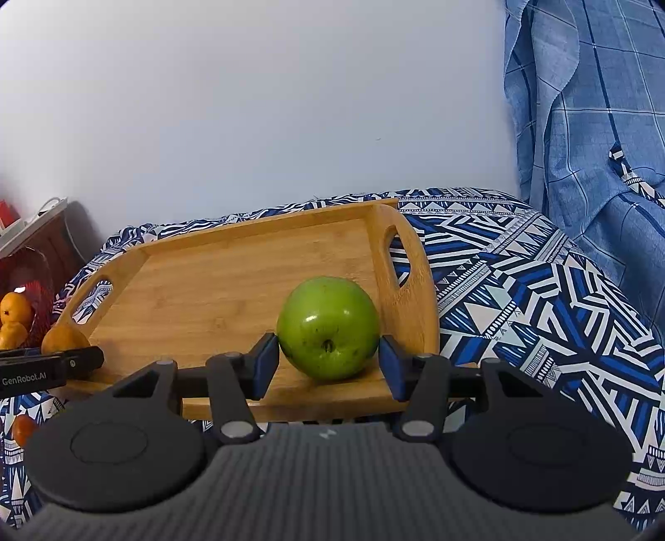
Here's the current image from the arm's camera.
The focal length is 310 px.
Q1. For a person facing the camera, which one is on their right, the orange at pixel <70, 341> or the green apple?
A) the green apple
B) the orange
A1. B

Q2. Which way, left or right in the image, would the green apple be shoved if the orange at pixel <70, 341> were pushed straight into it?
A) right
B) left
A2. A

Q3. One statement says the cloth at pixel <555, 96> is right of the image centre; another says it is left. Which should be rejected, the second or the first?
A) the second
B) the first
A3. A

